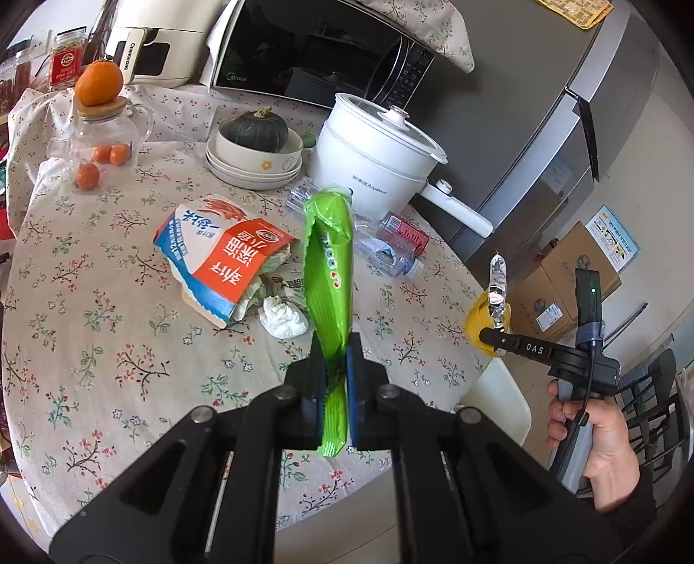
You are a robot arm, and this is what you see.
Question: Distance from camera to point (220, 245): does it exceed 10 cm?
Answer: Yes.

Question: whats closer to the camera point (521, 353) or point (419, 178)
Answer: Point (521, 353).

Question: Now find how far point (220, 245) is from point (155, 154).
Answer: 30.6 cm.

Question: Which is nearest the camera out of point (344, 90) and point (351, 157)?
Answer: Point (351, 157).

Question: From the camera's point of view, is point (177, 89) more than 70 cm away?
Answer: No.

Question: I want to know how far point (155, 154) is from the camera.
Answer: 36.6 cm.

